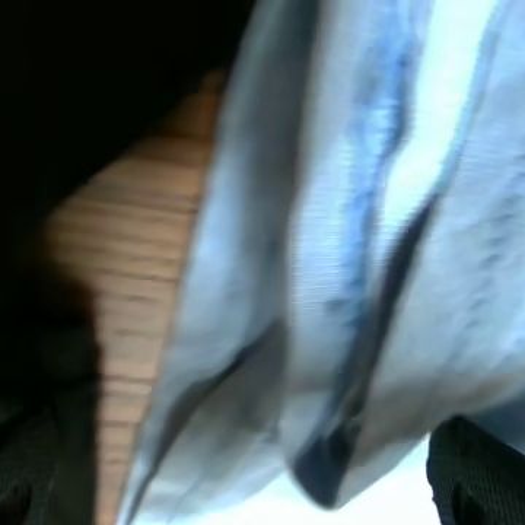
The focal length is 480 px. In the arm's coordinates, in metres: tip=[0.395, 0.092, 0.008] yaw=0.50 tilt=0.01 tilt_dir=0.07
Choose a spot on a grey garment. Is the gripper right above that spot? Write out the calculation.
Grey garment: pixel (460, 158)
Where the gripper would land: (240, 399)
Offset right in the picture ≈ 0.037 m
Offset up in the picture ≈ 0.054 m
Picture right, in the arm's axes = (cos(yaw), sin(yaw)) = (cos(0.50), sin(0.50)) = (0.878, 0.479)
Picture up, in the arm's axes = (-sin(yaw), cos(yaw)) = (-0.479, 0.878)
Move = offset right × picture right + offset up × picture up = 0.037 × (0.878, 0.479) + 0.054 × (-0.479, 0.878) = (0.007, 0.065) m
New position = tip + move = (0.395, 0.092) + (0.007, 0.065) = (0.402, 0.157) m
Distance to move = √(0.007² + 0.065²) = 0.065 m
Lined up (within 0.02 m)? 0.065 ≥ 0.02, so no
